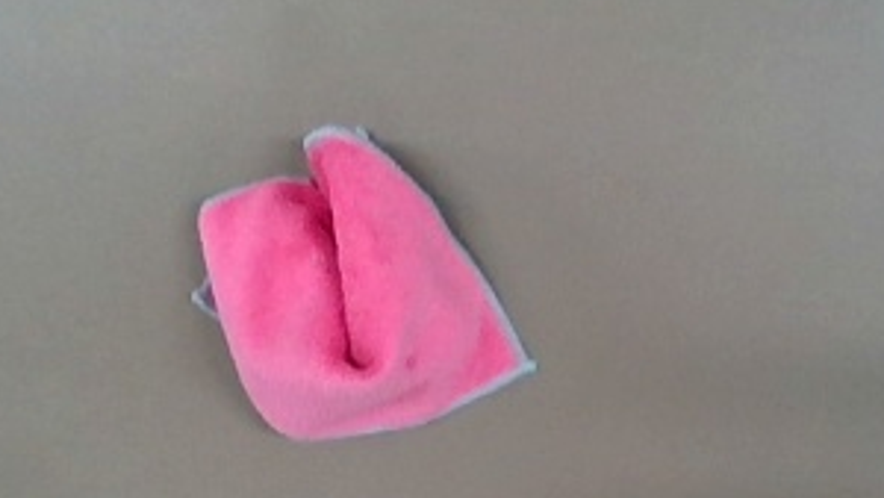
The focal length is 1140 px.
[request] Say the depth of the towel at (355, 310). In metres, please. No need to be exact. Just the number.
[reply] 0.52
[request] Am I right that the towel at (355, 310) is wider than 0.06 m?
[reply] yes
